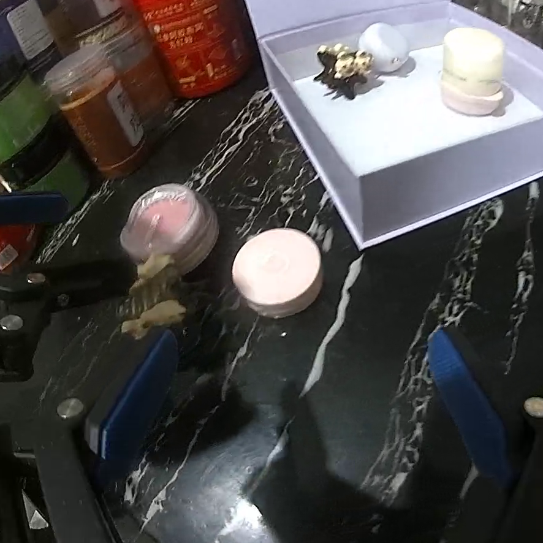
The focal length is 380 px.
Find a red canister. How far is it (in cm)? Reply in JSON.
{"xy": [184, 0], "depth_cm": 30.3}
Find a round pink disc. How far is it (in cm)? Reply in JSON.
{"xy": [276, 271], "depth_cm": 20.6}
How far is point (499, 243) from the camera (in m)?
0.215
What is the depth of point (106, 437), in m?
0.065
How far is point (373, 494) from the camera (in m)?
0.141
